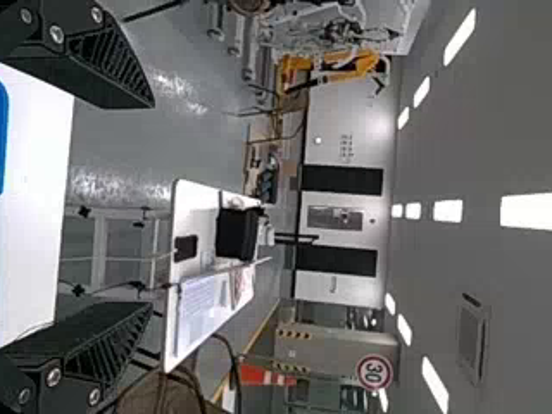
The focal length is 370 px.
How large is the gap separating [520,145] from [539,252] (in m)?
0.977

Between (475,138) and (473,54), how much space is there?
1089 mm

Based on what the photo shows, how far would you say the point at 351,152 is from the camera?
926.9 cm

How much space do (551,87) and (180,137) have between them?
281.6 cm

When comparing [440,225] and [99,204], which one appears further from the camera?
[440,225]

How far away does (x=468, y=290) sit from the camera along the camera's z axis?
4031mm

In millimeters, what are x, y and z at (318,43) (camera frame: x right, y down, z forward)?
(475, -1828, 4149)

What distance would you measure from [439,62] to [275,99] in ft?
8.904

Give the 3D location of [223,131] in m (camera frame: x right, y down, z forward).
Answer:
(-0.515, -0.739, 3.691)

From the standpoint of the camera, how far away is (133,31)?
2134mm

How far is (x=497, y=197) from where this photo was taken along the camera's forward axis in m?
3.504

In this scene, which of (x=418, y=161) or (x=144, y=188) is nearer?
(x=144, y=188)

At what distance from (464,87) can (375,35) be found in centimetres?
150.6

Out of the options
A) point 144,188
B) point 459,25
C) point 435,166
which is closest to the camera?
point 144,188

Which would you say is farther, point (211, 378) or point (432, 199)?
point (432, 199)

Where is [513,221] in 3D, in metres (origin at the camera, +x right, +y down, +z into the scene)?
(2.052, 0.128, 3.149)

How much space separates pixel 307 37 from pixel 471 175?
2.430m

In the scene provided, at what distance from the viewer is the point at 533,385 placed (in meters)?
2.672

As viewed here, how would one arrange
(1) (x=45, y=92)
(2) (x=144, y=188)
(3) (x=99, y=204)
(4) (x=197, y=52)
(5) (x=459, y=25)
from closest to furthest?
(1) (x=45, y=92)
(3) (x=99, y=204)
(2) (x=144, y=188)
(4) (x=197, y=52)
(5) (x=459, y=25)

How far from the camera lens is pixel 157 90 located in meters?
2.442

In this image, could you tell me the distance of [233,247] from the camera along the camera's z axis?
1483 mm

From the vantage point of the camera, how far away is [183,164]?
2869mm

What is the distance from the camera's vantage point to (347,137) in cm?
925.7
